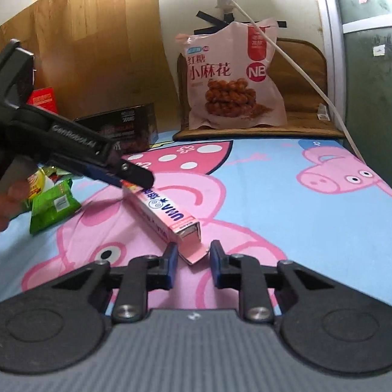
estimated 3D distance, pixel column 81, row 108 to the cartoon-pig cloth seen at column 288, row 217: 63 centimeters
estimated 3D distance, the long pink candy box seen at column 165, row 211 to pixel column 121, row 299: 9 centimeters
estimated 3D distance, pixel column 147, row 146 to pixel column 138, row 111: 7 centimeters
